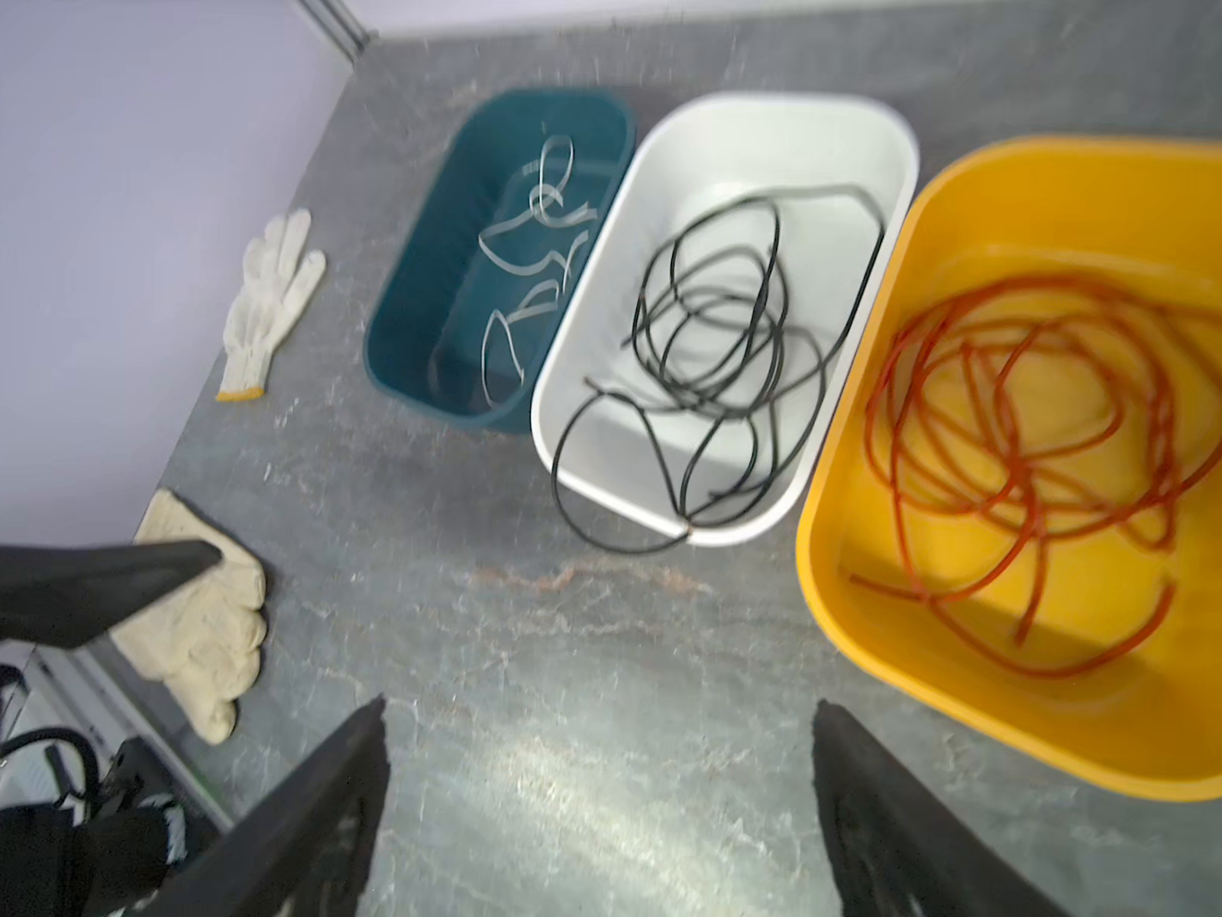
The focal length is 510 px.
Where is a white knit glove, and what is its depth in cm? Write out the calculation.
Location: (281, 278)
Endpoints: (216, 396), (308, 213)
Size in the image = sqrt((308 - 216)^2 + (396 - 213)^2) = 205 px
Actual size: about 21.4 cm
Depth = focal length * actual size / size in the image = 510 * 21.4 / 205 = 53.2 cm
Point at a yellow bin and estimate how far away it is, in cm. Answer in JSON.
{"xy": [1193, 221], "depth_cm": 23.4}
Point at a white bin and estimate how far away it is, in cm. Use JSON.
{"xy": [735, 144], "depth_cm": 33.6}
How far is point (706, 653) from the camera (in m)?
0.301
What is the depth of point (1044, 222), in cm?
26.6
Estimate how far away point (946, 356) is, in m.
0.285
